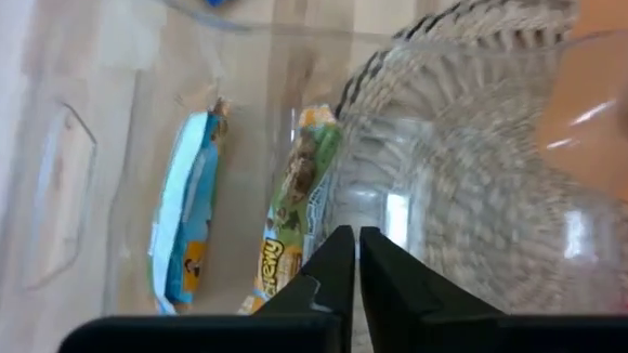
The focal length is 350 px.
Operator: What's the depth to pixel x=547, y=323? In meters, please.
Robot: 0.03 meters
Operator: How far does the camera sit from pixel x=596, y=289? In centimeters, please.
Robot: 23 centimeters
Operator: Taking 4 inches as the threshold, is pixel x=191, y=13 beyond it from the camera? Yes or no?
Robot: yes
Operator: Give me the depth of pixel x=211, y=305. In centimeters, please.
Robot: 22 centimeters
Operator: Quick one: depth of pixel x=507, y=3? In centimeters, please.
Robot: 26 centimeters
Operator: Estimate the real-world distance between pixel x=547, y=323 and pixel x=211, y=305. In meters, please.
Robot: 0.22 meters
